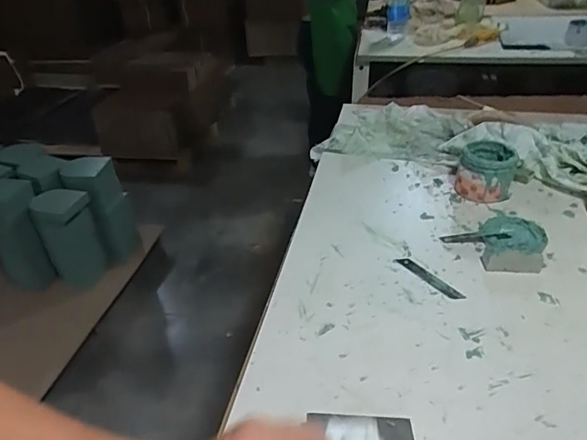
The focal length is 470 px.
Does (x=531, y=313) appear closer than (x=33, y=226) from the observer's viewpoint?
Yes

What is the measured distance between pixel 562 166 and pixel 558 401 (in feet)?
1.503

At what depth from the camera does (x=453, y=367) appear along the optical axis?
0.536 metres

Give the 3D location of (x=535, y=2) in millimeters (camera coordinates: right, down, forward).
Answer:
(943, -853, 1920)

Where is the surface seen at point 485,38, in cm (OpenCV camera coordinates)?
(61.5, -58.5, 156.3)

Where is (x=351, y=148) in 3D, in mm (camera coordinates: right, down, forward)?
(112, -140, 926)

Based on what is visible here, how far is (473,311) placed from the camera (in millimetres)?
607

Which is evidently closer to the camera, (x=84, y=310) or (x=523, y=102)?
(x=523, y=102)

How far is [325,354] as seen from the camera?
0.551 m

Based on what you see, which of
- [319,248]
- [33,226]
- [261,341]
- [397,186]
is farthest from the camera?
[33,226]

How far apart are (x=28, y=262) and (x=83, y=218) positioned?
1.128 ft

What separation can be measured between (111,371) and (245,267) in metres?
0.668

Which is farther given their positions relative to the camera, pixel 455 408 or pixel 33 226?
pixel 33 226

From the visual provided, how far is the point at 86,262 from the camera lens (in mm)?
1790

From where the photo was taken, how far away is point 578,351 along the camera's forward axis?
554 mm

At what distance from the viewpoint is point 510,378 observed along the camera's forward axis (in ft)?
1.726

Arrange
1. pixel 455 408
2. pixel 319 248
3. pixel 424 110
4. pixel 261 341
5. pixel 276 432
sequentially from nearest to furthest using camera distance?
pixel 276 432 → pixel 455 408 → pixel 261 341 → pixel 319 248 → pixel 424 110

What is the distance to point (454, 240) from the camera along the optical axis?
71.9 cm

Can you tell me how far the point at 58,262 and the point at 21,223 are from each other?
227mm

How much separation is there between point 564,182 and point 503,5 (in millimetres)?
1431

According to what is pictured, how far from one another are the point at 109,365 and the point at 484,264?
1396 millimetres

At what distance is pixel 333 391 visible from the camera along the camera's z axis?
0.510 metres

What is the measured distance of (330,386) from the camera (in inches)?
20.26
